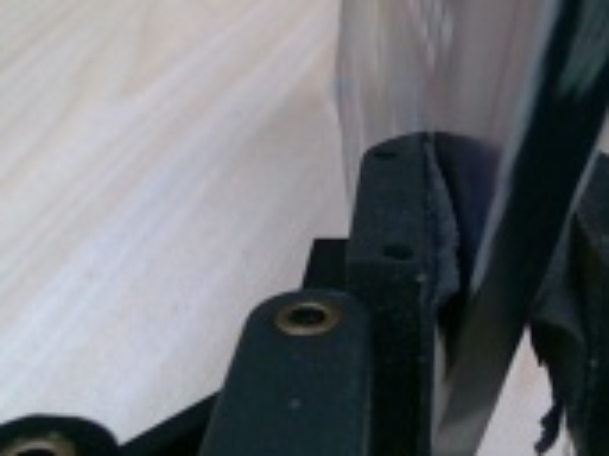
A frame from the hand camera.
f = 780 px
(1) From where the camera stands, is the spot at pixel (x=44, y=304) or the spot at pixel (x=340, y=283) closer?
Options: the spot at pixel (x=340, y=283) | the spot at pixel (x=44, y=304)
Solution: the spot at pixel (x=340, y=283)
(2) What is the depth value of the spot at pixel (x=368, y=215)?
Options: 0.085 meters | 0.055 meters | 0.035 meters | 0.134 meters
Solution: 0.085 meters
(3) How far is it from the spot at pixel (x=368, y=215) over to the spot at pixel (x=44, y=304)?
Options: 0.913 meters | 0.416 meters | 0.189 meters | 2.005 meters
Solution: 0.189 meters
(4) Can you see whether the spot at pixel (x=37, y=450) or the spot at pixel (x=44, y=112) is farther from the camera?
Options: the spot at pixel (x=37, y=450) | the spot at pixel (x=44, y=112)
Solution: the spot at pixel (x=44, y=112)
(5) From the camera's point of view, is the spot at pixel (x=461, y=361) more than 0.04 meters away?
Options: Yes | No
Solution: Yes
